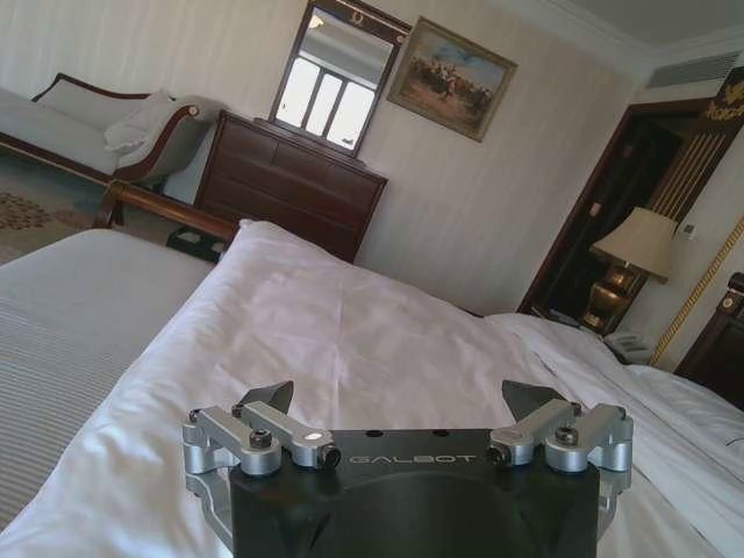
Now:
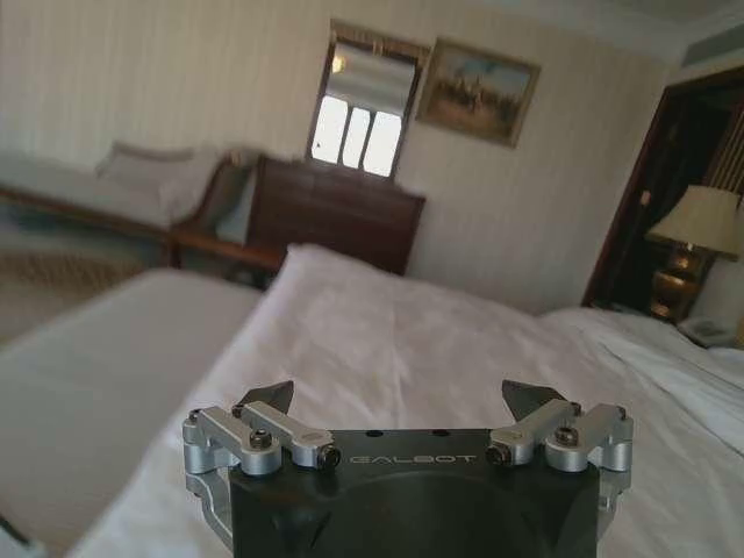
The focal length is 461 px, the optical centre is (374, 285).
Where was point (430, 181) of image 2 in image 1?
[394, 163]
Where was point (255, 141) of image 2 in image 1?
[217, 93]
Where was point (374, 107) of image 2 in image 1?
[347, 76]
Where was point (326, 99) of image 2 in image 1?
[298, 61]
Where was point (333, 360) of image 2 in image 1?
[273, 357]
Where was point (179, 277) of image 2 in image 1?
[119, 237]
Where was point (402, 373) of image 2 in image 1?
[342, 375]
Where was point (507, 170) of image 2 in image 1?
[470, 163]
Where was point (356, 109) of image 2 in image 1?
[328, 76]
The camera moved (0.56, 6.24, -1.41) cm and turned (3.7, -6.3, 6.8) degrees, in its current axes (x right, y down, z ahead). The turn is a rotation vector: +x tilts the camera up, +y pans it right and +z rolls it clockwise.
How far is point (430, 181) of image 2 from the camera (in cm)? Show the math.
Match in image 1: (394, 163)
Lens distortion: small
With the camera's turn undone = (394, 163) rotated by (-3.7, 6.3, -6.8) degrees = (432, 189)
Shift in y = 189 - 181 = 8 px, too small to triangulate
Estimated depth ≈ 351.8 cm
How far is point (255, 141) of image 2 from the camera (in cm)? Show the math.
Match in image 1: (217, 93)
Lens distortion: small
With the camera's turn undone = (217, 93) rotated by (-3.7, 6.3, -6.8) degrees = (256, 148)
Shift in y = 148 - 141 = 7 px, too small to triangulate
Estimated depth ≈ 343.4 cm
